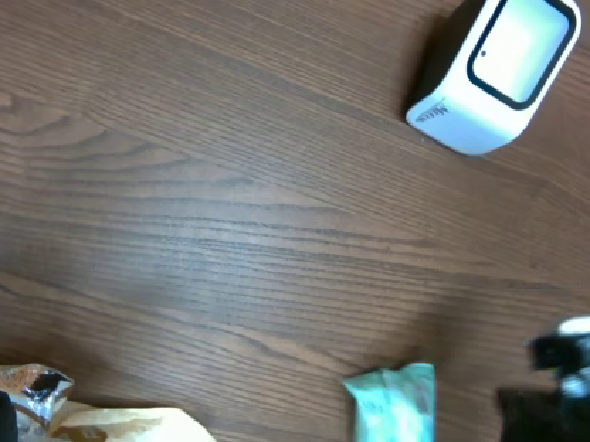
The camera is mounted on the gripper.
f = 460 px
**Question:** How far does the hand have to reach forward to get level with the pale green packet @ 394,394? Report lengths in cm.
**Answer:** About 23.8 cm

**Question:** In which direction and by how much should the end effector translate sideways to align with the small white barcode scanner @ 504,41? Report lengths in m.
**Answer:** Right by 0.199 m

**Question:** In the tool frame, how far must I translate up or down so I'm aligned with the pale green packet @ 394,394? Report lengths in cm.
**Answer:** Down by 21.4 cm

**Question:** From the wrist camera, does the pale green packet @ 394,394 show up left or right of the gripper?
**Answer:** Right

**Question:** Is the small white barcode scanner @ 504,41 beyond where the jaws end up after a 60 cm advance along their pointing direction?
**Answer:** Nope

